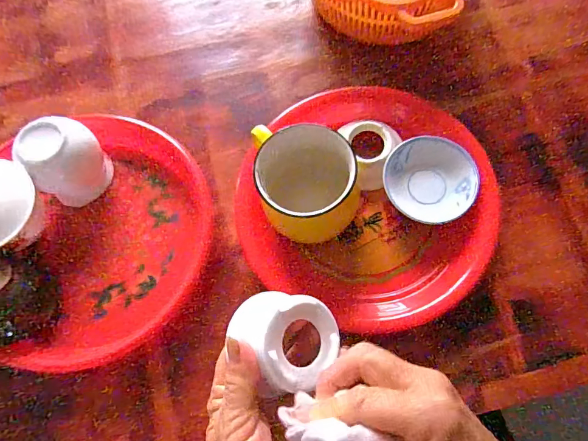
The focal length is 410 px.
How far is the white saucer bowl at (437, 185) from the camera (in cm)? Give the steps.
Endpoints: (382, 179), (480, 179)
True size: about 10.0 cm
Apparent size = 480 - 382 = 98 px
Depth = focal length * true size / apparent size = 410 * 10.0 / 98 = 41.8 cm
